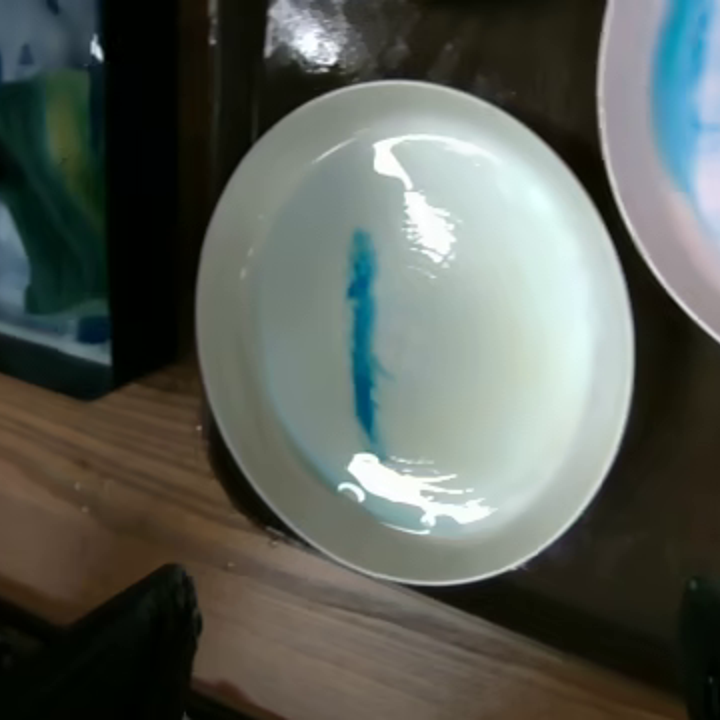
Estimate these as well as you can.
### Looking at the image, how far left or right of the fingertips is the white plate located at x=417, y=323, in m? Format: JSON Use signs: + is right.
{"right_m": -0.008}

### After a 0.07 meters push forward along its pointing axis, is the end effector still shy of the white plate located at x=417, y=323? Format: JSON
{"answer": true}

